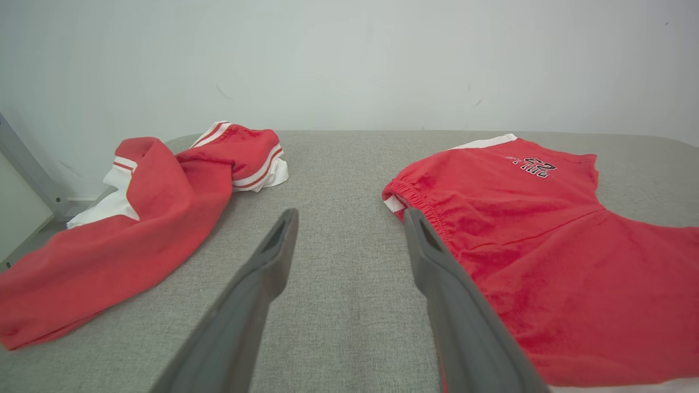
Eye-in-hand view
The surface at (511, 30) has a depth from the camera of 51.5 cm.
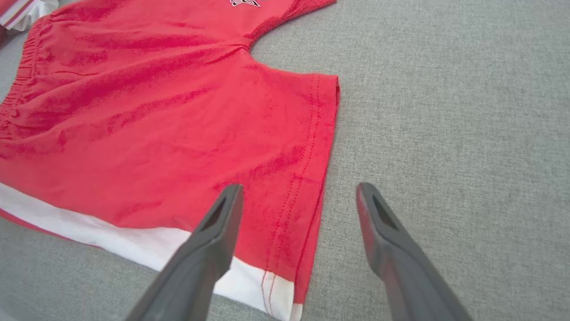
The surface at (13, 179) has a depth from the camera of 22.1 cm.
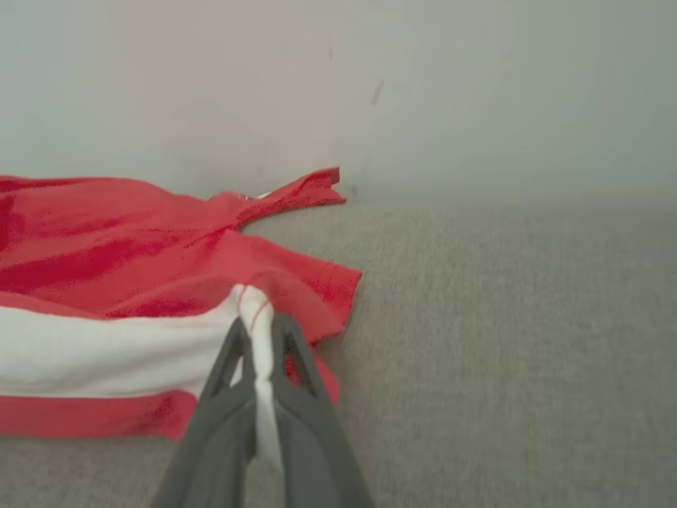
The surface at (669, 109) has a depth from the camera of 30.6 cm.
